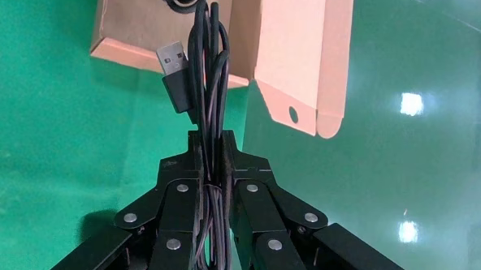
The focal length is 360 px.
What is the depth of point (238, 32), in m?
0.442
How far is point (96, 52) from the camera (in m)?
0.367
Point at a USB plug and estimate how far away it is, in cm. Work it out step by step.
Location: (173, 73)
Opposite edges: (169, 45), (185, 112)
Size in pixels = sqrt((185 - 169)^2 + (112 - 45)^2) = 69 px
Actual size: about 2.9 cm
Distance = focal length * actual size / size in pixels = 360 * 2.9 / 69 = 15.1 cm
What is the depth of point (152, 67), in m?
0.399
